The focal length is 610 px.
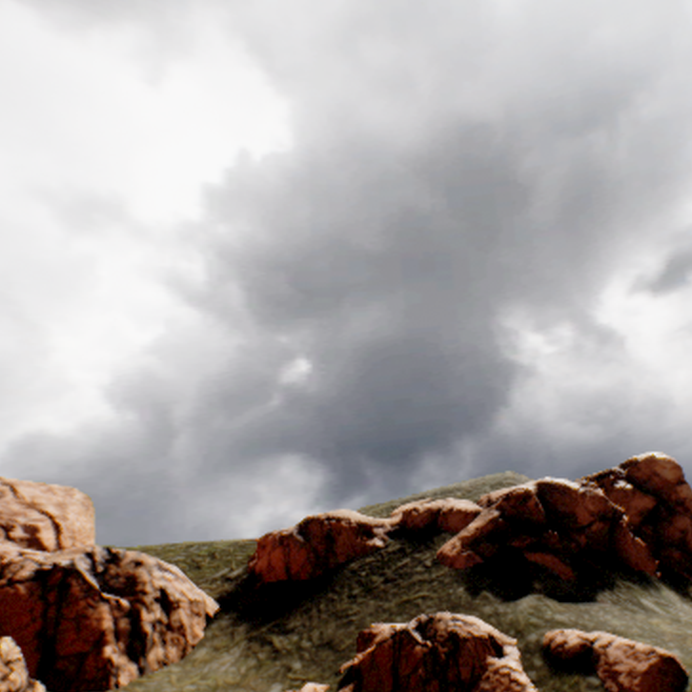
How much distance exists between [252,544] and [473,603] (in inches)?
850

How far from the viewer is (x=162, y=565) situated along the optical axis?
32040 millimetres

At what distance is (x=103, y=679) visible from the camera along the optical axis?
26.2 metres

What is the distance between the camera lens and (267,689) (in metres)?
25.3

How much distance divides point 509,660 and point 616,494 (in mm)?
19854

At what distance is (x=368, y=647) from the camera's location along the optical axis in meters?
24.9

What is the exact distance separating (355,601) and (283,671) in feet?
16.7

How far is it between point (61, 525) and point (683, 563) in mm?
53307

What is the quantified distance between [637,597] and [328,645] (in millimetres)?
14749

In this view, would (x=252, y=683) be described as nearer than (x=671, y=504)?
Yes

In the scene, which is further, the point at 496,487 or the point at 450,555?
the point at 496,487

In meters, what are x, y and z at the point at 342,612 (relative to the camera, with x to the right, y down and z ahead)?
(0.06, 13.40, 29.74)

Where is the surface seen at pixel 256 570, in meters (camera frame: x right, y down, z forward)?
(-4.94, 13.74, 36.89)

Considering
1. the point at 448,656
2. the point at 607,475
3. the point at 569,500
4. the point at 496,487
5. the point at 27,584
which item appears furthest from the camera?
the point at 607,475

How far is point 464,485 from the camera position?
128ft

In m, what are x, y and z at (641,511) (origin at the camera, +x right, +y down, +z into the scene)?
(19.32, 11.13, 36.56)

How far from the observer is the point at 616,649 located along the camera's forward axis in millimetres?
20559

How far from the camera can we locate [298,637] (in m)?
29.0

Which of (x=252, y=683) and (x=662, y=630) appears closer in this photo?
(x=662, y=630)

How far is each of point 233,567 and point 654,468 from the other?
94.1 feet

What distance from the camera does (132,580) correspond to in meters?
30.3

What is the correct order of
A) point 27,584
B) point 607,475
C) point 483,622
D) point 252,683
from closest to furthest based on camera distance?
point 483,622
point 252,683
point 27,584
point 607,475

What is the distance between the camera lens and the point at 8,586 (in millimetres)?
28288
